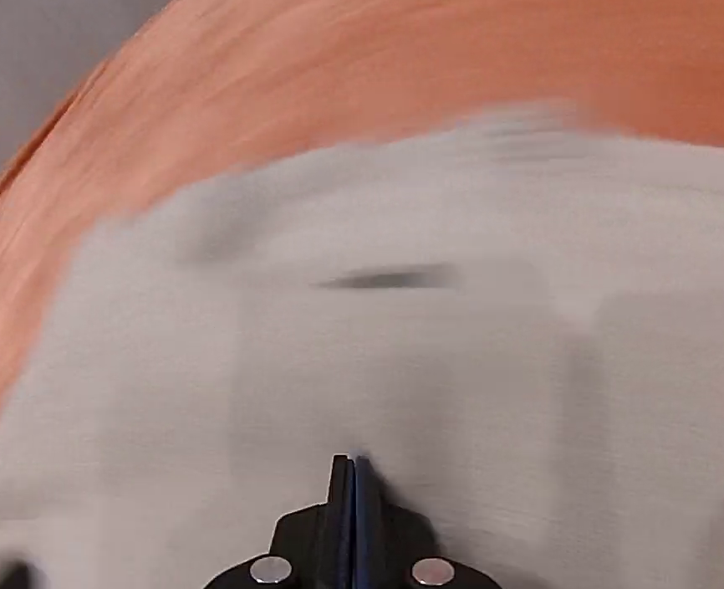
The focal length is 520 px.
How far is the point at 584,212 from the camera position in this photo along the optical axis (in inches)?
5.40

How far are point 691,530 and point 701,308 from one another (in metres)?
0.05

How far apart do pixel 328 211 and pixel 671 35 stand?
18.9 cm

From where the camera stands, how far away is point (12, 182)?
1.171 feet

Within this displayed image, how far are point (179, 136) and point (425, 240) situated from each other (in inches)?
7.37

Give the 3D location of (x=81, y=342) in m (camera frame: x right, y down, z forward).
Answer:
(-0.113, 0.018, 0.185)

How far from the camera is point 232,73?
0.30 meters

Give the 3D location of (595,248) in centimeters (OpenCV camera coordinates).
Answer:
(6.3, -1.3, 12.9)

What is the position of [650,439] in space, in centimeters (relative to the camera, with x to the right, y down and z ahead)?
(6.4, 3.1, 9.8)

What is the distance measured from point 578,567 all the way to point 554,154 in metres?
0.12

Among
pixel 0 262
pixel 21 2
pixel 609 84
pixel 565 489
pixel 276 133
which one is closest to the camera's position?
pixel 565 489

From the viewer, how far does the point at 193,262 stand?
0.594 feet

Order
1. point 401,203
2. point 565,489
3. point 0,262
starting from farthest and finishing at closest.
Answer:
point 0,262
point 401,203
point 565,489

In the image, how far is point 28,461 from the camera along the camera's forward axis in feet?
0.55

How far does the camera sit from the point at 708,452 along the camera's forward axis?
92 mm

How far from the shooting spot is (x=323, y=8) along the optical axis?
320 millimetres

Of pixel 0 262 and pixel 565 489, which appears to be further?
pixel 0 262

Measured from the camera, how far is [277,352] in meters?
0.15

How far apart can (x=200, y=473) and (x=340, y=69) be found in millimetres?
209

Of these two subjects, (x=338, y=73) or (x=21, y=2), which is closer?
(x=338, y=73)

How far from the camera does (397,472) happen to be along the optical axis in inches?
4.62

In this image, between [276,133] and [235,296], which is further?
[276,133]

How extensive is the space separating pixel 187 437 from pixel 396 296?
0.249 ft
